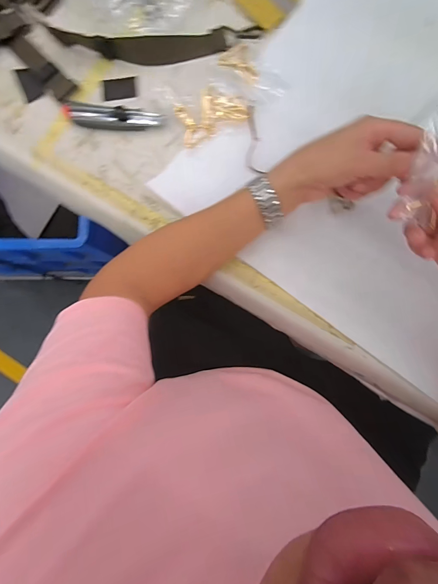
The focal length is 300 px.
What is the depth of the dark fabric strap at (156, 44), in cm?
45.0
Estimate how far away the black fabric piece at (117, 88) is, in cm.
46.4
